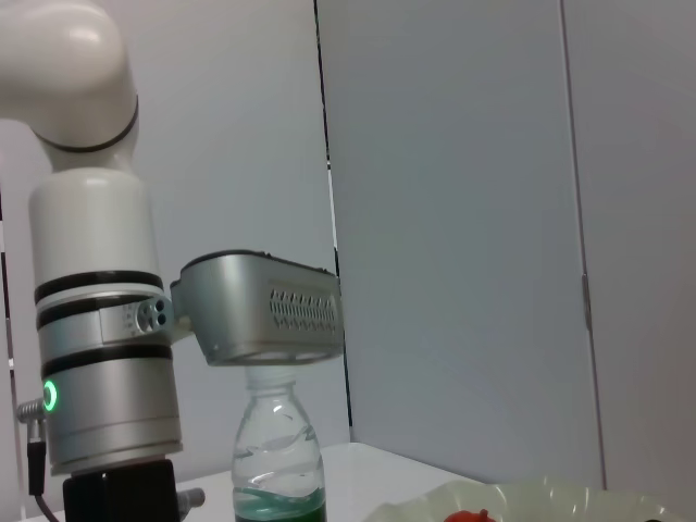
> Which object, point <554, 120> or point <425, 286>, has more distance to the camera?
point <425, 286>
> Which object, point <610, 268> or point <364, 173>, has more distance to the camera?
point <364, 173>
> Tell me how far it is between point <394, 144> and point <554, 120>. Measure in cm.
23.7 cm
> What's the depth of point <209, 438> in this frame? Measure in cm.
81.7 cm
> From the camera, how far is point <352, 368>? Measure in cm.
90.1 cm
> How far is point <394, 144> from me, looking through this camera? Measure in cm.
79.2 cm
